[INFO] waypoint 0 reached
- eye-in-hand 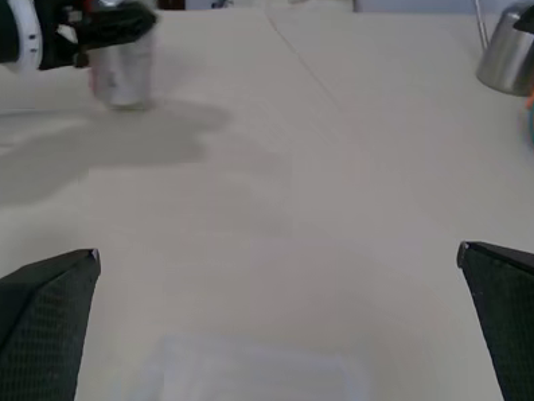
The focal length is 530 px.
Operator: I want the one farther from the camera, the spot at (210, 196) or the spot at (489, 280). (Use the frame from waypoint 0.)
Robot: The spot at (210, 196).
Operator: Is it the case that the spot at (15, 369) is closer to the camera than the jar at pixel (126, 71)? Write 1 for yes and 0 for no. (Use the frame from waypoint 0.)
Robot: 1
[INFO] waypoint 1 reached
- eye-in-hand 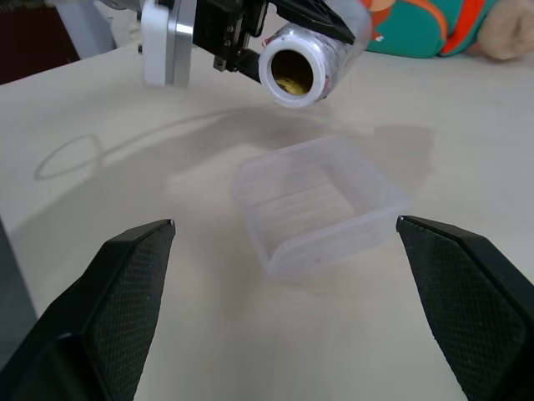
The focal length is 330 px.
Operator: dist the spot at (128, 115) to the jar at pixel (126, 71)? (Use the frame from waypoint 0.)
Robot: 48 millimeters.
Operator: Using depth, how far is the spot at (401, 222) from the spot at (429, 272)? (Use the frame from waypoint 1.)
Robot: 21 millimeters.
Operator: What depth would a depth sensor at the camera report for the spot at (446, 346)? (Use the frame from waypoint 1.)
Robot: 76 millimeters.
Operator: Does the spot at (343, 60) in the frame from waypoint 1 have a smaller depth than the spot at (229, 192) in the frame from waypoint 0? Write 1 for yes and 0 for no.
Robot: 1
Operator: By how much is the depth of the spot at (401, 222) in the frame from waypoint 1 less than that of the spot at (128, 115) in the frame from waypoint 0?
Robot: 372 millimeters.
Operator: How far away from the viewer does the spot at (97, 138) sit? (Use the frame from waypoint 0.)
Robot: 438 millimeters.
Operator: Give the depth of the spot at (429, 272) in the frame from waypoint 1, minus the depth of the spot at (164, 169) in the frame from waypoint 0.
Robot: -333 millimeters.
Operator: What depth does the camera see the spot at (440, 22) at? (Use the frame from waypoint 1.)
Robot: 480 millimeters.
